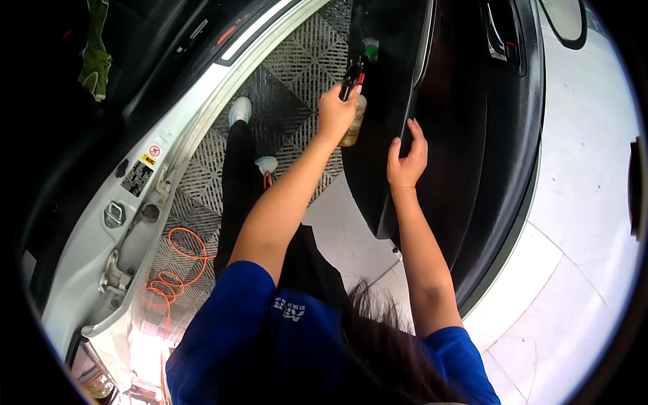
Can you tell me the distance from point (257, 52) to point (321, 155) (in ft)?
1.75

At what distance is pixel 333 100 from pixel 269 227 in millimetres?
246

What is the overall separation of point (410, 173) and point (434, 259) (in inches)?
6.84

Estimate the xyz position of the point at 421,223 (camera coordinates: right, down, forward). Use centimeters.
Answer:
(17.8, 6.6, 37.3)

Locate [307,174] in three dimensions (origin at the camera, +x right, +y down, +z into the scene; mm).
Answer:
(-36, -24, 341)

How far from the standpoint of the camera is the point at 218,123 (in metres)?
0.93

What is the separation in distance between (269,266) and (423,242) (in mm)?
268

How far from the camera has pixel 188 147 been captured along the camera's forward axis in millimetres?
658

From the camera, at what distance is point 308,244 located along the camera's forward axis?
1.990 ft

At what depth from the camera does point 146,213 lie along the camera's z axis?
34.3 cm

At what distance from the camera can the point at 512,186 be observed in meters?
0.24

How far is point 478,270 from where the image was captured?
32.9 cm

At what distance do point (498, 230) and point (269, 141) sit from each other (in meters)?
1.07

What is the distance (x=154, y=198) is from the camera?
0.43 metres

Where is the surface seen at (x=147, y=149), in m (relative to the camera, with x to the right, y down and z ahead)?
(-0.442, -0.097, 0.351)

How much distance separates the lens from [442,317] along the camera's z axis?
244mm

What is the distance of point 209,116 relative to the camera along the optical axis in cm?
63.4
